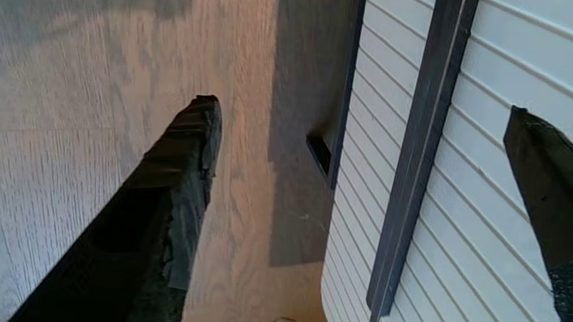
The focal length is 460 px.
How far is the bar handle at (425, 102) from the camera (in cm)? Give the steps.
Actual span ≈ 2.4 cm
Edge pixels: (412, 99), (448, 108)
Span in pixels = √((448 - 412)² + (108 - 99)²) = 37 px
Distance from the camera = focal length · actual span / span in pixels = 460 · 2.4 / 37 = 29.8 cm
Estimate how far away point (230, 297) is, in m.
0.710
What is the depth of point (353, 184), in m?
0.451
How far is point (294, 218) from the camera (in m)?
0.670
